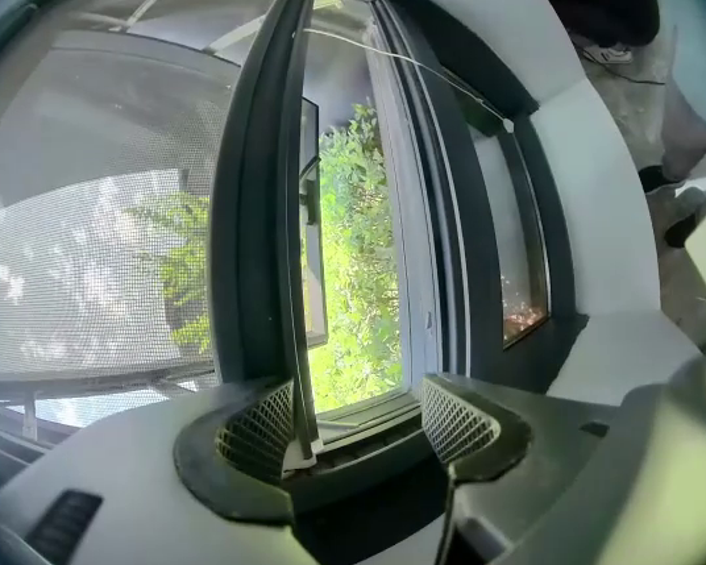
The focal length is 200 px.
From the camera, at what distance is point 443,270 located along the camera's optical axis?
0.155 meters

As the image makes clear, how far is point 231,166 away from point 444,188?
0.511 ft

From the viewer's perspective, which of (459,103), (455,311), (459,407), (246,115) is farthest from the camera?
(459,103)

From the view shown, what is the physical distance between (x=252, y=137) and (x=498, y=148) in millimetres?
782

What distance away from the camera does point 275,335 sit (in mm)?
88

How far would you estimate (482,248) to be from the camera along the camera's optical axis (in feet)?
0.554

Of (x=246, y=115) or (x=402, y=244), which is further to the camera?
(x=402, y=244)

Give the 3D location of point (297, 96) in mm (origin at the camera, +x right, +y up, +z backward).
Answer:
(-37, 119, -98)

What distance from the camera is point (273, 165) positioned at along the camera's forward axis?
0.302 ft

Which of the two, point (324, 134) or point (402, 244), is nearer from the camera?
point (402, 244)

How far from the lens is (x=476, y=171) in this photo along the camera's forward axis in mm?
182

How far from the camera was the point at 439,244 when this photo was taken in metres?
0.155

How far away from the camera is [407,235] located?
0.240 metres

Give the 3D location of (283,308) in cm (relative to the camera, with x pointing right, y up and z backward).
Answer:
(-3.2, -1.2, -9.1)

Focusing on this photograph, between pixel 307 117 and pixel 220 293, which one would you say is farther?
pixel 307 117

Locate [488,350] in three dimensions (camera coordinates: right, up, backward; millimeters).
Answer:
(129, -67, -165)

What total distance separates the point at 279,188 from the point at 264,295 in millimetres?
54

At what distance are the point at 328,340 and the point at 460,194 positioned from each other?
0.401m

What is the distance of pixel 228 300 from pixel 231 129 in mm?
94

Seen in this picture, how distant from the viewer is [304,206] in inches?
18.20

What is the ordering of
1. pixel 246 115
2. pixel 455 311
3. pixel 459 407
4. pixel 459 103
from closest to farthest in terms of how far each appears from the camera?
pixel 459 407 → pixel 246 115 → pixel 455 311 → pixel 459 103

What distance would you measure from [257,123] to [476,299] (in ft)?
0.670

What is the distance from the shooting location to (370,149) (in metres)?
0.468
